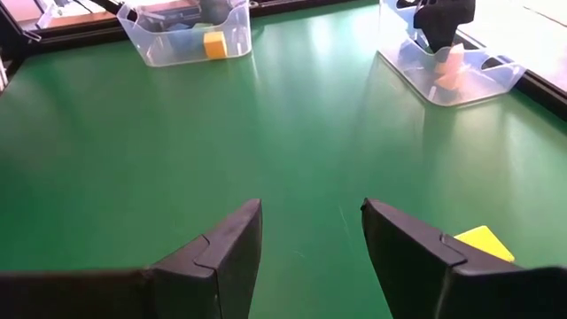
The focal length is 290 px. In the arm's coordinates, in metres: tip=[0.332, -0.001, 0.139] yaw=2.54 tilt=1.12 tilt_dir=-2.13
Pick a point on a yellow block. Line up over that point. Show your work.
Yellow block: at (213, 40)
Spot straight below the gripper: below the image
Gap right in the image ≈ -0.144 m
Gap up in the image ≈ 0.401 m
Image right, in the arm's axes = (cos(yaw), sin(yaw)) = (cos(2.54), sin(2.54)) = (-0.824, 0.566)
Image up, in the arm's axes = (-sin(yaw), cos(yaw)) = (-0.566, -0.824)
Move = gap right × image right + gap up × image up = -0.144 × (-0.824, 0.566) + 0.401 × (-0.566, -0.824) = (-0.108, -0.412) m
Goal = tip + move = (0.332, -0.001) + (-0.108, -0.412) = (0.224, -0.413) m
Distance to move = √((-0.108)² + (-0.412)²) = 0.426 m
Lined up already (within 0.02 m)? 0.426 ≥ 0.02, so no
